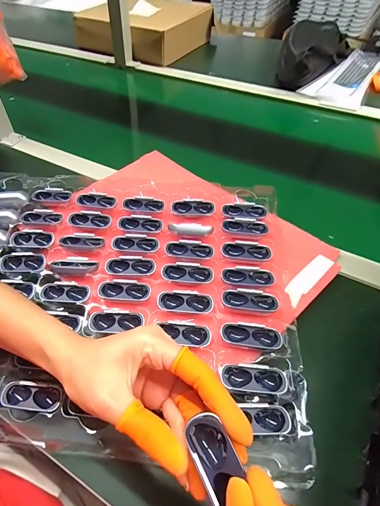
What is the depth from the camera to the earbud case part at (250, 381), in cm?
28.1
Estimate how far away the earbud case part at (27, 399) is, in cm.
29.1
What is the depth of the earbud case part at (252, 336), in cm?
30.7
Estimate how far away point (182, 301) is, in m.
0.33
